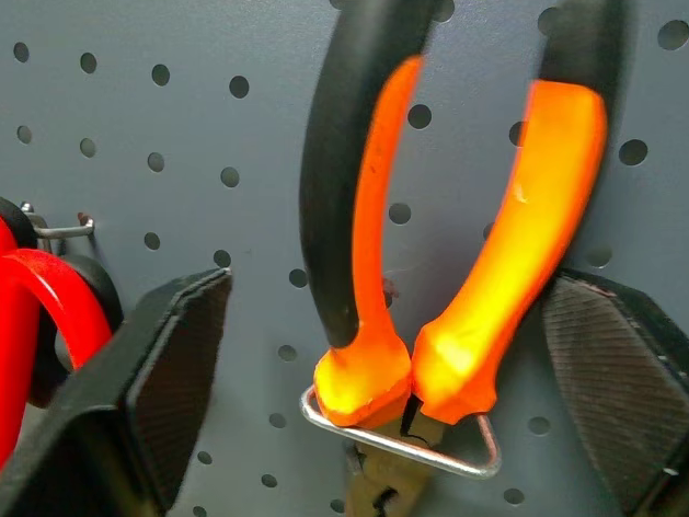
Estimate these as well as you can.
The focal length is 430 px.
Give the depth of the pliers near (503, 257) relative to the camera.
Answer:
Somewhere near 3.6 inches.
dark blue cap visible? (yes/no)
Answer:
No
